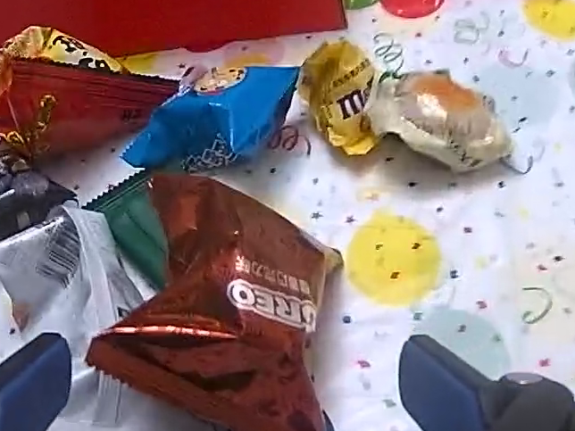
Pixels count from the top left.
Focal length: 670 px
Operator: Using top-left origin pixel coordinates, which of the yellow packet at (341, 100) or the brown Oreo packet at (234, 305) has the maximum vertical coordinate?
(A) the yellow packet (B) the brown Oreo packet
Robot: (B)
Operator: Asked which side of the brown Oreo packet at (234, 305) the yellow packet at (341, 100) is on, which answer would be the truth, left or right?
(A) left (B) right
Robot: (B)
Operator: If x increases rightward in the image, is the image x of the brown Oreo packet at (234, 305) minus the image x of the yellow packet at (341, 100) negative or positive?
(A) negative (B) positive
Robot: (A)
